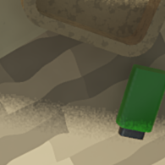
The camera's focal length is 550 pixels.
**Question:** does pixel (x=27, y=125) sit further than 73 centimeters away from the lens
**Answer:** No

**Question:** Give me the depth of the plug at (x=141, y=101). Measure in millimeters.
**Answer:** 329 millimeters

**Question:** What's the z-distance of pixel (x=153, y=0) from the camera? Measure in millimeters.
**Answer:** 311 millimeters

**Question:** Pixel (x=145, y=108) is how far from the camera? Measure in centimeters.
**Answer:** 33 centimeters

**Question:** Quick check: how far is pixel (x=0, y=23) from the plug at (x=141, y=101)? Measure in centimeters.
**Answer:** 9 centimeters

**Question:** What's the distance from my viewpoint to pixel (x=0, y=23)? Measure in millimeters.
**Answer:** 309 millimeters

